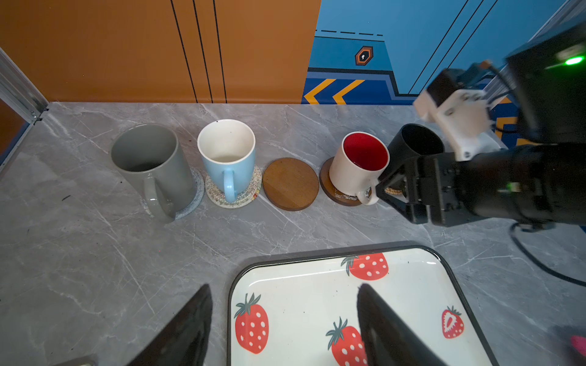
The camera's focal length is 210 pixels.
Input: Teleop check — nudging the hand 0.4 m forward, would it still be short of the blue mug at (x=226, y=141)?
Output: no
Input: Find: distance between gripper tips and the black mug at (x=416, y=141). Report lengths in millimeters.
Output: ~422 mm
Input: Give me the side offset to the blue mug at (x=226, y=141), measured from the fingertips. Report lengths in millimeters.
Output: left by 94 mm
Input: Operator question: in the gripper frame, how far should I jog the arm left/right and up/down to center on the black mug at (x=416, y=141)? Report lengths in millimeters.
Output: right by 262 mm and down by 31 mm
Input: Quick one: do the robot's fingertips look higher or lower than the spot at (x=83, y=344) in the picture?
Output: higher
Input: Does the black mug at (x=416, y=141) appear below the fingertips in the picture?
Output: no
